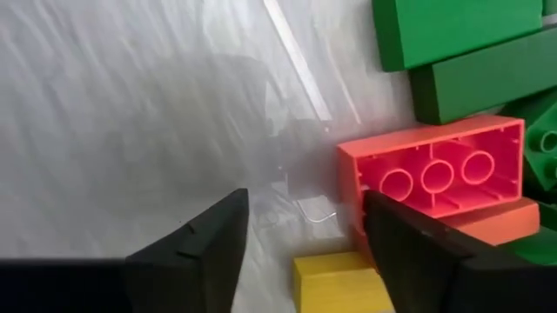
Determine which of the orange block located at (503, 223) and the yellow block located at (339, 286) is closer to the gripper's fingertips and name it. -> yellow block
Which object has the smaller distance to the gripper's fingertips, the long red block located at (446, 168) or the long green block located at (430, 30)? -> long red block
